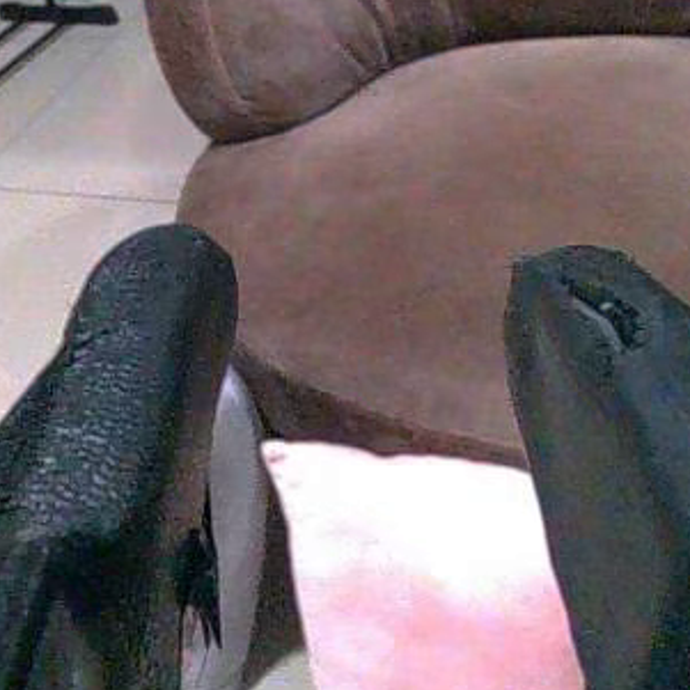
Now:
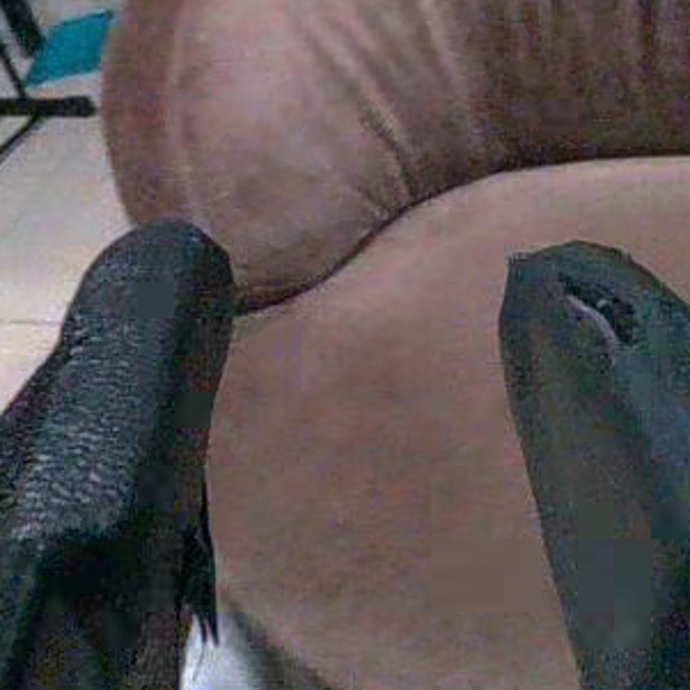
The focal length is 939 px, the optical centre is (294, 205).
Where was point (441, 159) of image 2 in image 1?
[415, 29]
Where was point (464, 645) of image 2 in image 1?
[397, 344]
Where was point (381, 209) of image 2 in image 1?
[364, 67]
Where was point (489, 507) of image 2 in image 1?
[424, 257]
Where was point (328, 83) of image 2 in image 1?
out of view
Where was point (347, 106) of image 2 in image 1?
out of view
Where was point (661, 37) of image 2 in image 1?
out of view
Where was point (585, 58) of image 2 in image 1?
out of view
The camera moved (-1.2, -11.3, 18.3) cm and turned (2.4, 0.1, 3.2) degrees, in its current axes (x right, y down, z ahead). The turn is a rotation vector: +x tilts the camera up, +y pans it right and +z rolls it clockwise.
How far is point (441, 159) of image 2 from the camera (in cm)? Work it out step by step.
Same point in image 1: (415, 29)
Lens distortion: small
Without the rotation = (415, 29) rotated by (-2.4, -0.1, -3.2) degrees = (404, 63)
Parallax in y = 63 - 159 = -96 px
Pixels from centre = 63 - 205 = -142 px
Depth = (focal length * move down - pixels from centre * move ahead) / parallax = (939 * (-11.3) - (-142) * 18.3) / (-96) = (-10610.7 - (-2598.6)) / (-96) = -8012.1 / (-96) = 83.5 cm
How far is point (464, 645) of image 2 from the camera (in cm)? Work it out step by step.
Same point in image 1: (397, 344)
Lens distortion: small
Without the rotation = (397, 344) rotated by (-2.4, -0.1, -3.2) degrees = (405, 378)
Parallax in y = 378 - 645 = -267 px
Pixels from centre = 378 - 205 = 173 px
Depth = (focal length * move down - pixels from centre * move ahead) / parallax = (939 * (-11.3) - 173 * 18.3) / (-267) = (-10610.7 - 3165.9) / (-267) = -13776.6 / (-267) = 51.6 cm
